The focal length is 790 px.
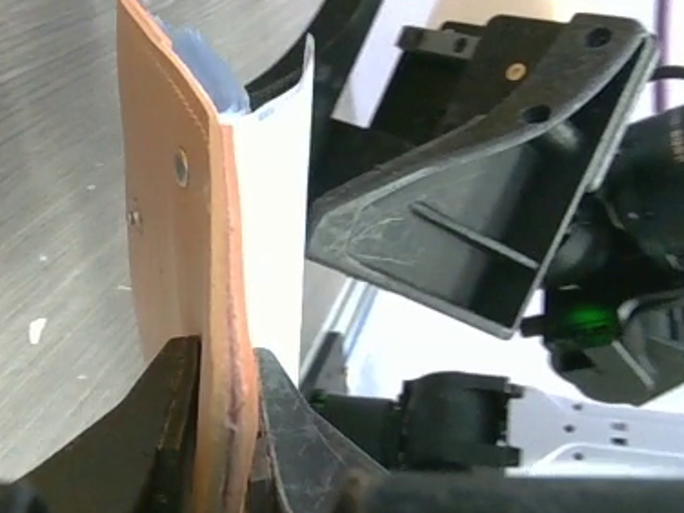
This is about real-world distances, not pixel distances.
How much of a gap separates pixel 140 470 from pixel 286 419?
0.076 ft

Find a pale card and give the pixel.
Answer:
(266, 233)

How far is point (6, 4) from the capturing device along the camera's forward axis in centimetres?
26.6

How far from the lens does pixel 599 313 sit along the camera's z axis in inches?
13.92

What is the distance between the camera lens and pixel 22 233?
0.905ft

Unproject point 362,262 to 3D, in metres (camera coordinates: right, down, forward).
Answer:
(0.005, 0.002, 0.211)

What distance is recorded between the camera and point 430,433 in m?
0.537

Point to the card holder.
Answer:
(171, 206)

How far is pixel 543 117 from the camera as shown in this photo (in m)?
0.234

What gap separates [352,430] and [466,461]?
83 mm

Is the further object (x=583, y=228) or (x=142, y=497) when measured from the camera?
(x=583, y=228)

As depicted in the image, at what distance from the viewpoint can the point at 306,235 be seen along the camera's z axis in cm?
19.5

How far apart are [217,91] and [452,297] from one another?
0.404 feet

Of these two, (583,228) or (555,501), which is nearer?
(555,501)

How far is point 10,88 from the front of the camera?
0.268 metres

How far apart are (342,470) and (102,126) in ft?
0.911

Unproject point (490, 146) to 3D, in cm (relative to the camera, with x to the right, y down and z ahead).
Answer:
(3.9, -3.0, 22.2)

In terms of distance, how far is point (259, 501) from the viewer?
0.075 meters

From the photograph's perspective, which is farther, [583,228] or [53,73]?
[583,228]
